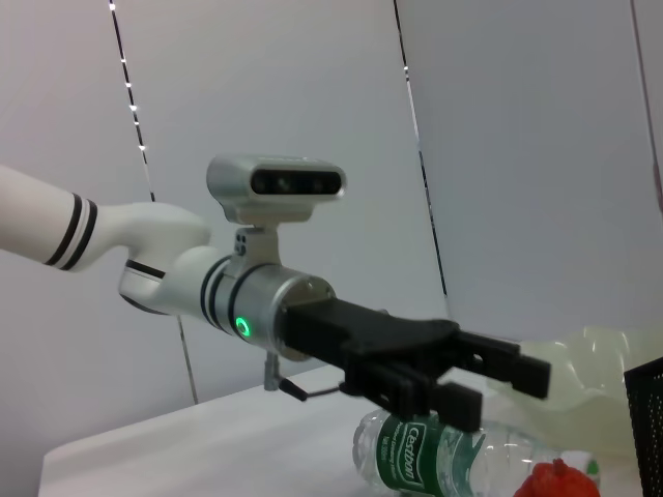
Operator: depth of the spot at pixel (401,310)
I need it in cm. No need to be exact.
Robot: 97 cm
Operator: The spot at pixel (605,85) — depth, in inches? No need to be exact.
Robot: 25 in
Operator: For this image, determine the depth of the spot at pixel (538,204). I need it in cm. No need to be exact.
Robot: 77 cm
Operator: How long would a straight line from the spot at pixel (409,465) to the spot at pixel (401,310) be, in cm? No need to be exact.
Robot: 52 cm
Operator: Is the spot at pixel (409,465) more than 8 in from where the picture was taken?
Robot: Yes
